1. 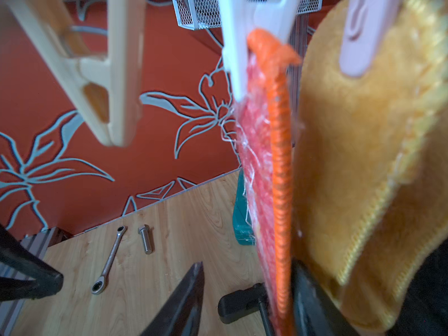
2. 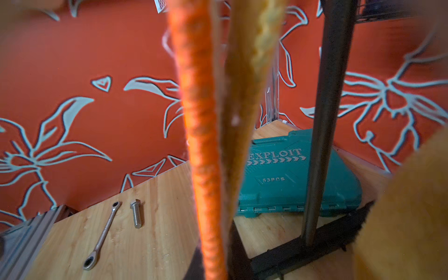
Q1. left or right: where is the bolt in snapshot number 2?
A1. left

